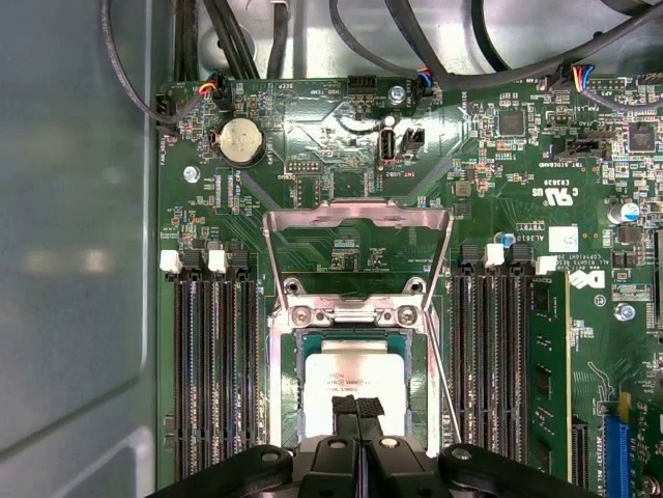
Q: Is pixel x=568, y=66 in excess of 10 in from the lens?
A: No
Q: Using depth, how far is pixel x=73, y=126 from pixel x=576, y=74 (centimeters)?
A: ~19.1 cm
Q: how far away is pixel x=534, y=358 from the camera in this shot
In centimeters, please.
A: The camera is 17.3 cm from pixel x=534, y=358.
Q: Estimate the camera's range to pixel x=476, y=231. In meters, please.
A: That's 0.184 m.
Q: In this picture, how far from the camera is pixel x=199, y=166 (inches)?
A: About 7.4 in from the camera.
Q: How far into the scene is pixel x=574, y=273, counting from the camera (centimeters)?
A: Roughly 18.2 cm from the viewpoint.
